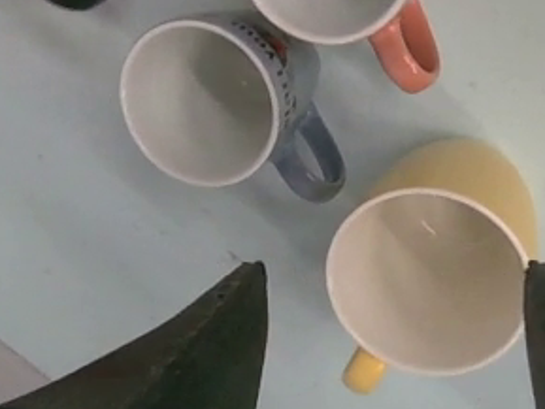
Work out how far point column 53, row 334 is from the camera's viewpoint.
The camera is 50.7 cm from point column 53, row 334.
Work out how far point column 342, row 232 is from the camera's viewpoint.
The camera is 28.2 cm from point column 342, row 232.
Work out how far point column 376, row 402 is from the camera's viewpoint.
The camera is 43.3 cm from point column 376, row 402.
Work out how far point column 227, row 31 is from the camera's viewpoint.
The camera is 28.5 cm from point column 227, row 31.
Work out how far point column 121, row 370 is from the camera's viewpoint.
The camera is 9.6 cm from point column 121, row 370.
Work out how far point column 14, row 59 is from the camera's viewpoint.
The camera is 43.6 cm from point column 14, row 59.
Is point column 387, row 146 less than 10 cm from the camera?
no
